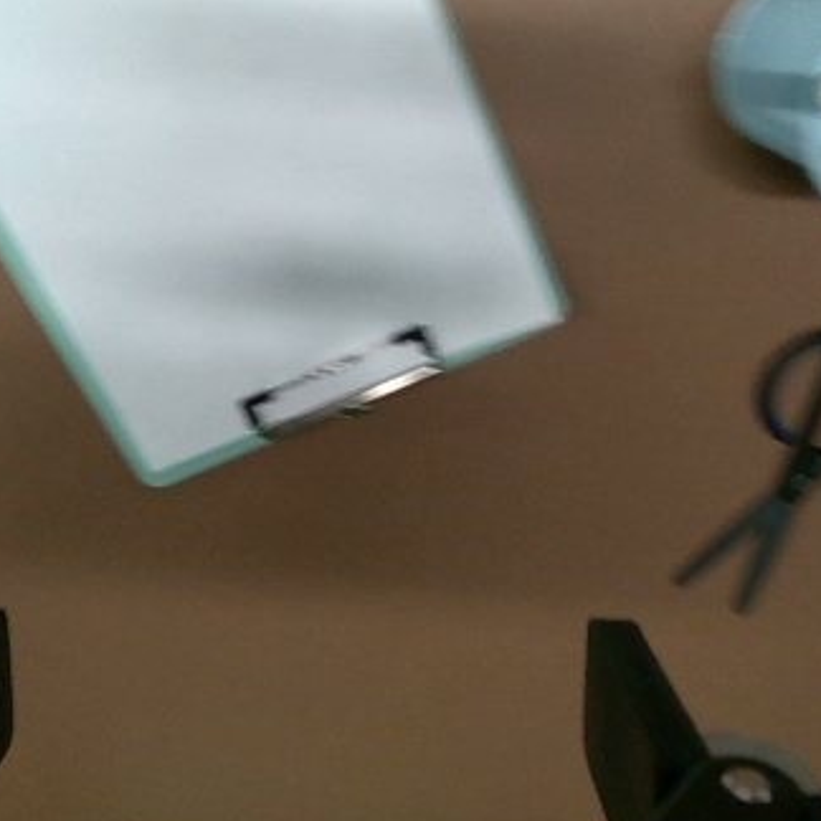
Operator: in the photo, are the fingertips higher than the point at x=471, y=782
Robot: yes
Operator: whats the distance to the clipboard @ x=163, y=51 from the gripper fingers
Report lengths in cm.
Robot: 30.6
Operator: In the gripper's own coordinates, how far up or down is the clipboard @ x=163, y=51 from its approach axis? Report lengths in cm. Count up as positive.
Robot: 12.8
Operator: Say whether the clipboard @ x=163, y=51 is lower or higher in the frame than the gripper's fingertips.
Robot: higher
